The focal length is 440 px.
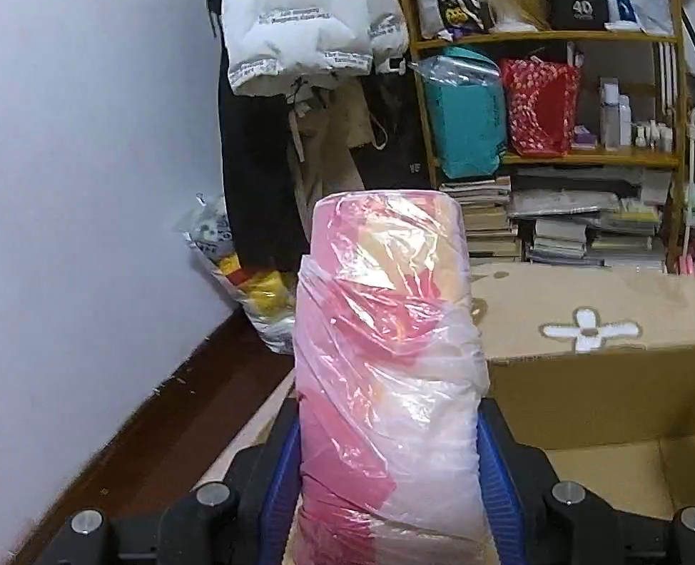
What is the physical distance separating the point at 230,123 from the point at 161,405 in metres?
0.76

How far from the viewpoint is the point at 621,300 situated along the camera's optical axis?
46.4 centimetres

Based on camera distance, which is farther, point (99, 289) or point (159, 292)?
point (159, 292)

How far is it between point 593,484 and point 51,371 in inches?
40.78

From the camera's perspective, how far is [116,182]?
0.96 m

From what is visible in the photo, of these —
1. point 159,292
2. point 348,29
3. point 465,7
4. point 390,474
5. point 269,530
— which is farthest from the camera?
point 159,292

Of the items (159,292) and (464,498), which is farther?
(159,292)

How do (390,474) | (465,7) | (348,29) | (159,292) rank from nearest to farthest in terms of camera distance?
(390,474), (348,29), (465,7), (159,292)

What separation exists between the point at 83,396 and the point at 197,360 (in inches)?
14.88

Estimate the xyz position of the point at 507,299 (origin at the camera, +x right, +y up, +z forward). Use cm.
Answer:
(20.2, -2.1, 53.1)

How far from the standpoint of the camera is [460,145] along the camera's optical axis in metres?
1.03

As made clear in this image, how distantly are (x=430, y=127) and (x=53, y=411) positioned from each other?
1.16m

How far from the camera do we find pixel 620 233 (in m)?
1.05

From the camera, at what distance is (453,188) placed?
111.4 cm

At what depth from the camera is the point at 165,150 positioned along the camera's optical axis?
3.523 feet

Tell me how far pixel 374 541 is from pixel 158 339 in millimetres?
1152

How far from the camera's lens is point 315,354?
0.11m

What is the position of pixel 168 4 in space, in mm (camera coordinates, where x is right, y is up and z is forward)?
(-524, 779, 987)

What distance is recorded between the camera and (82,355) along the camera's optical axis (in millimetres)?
906

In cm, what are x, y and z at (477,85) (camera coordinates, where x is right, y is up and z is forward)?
(29.6, 46.5, 92.9)

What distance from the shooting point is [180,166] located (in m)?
1.12

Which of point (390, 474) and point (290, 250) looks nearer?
point (390, 474)

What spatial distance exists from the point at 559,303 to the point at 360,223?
1.484ft
